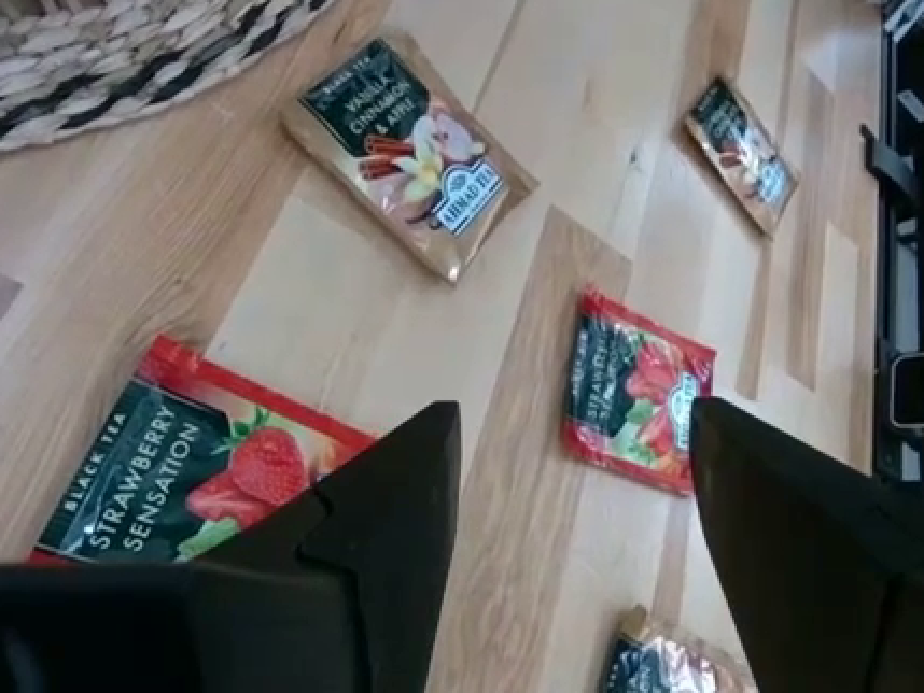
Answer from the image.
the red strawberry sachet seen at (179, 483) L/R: left
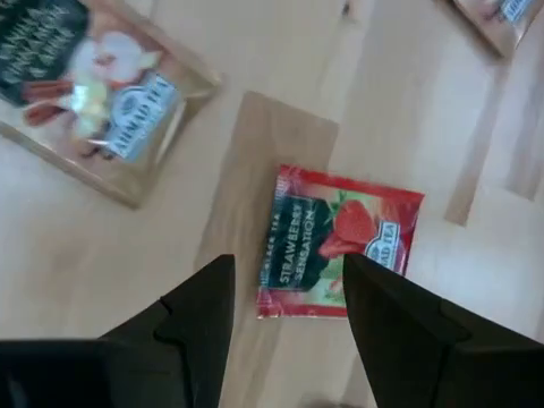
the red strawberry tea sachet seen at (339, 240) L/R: right
